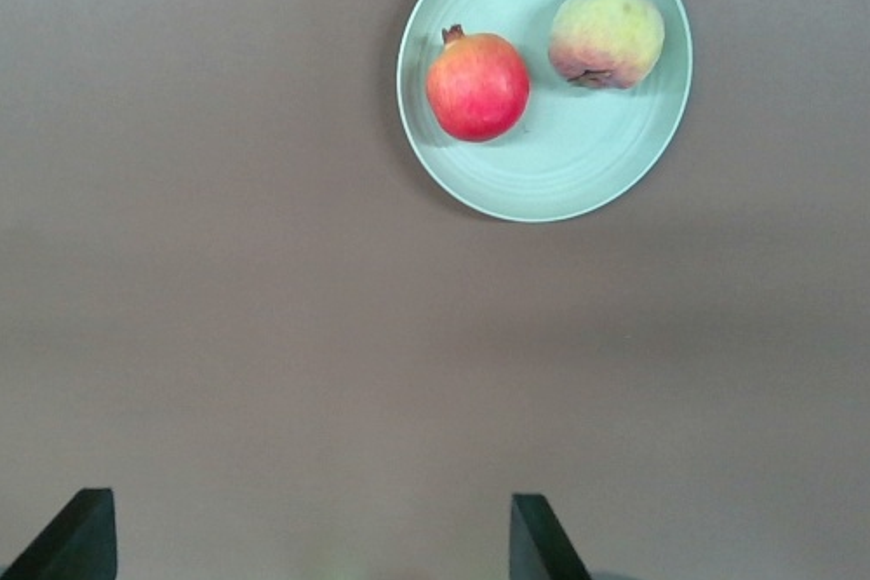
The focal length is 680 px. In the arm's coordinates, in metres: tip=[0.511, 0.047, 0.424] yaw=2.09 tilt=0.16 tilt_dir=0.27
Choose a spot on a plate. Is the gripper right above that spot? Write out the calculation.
Plate: pixel (547, 166)
Going straight down, the gripper lands at: (364, 200)
Error right in the picture: about 0.151 m
Error up in the picture: about 0.029 m
Picture right, in the arm's axes = (cos(yaw), sin(yaw)) = (cos(2.09), sin(2.09)) = (-0.496, 0.868)
Picture up, in the arm's axes = (-sin(yaw), cos(yaw)) = (-0.868, -0.496)
Move = error right * picture right + error up * picture up = 0.151 * (-0.496, 0.868) + 0.029 * (-0.868, -0.496) = (-0.100, 0.117) m
New position = tip + move = (0.511, 0.047) + (-0.100, 0.117) = (0.411, 0.164) m
Distance to move = sqrt((-0.100)^2 + 0.117^2) = 0.154 m
Lined up (within 0.02 m)? 0.154 >= 0.02, so no
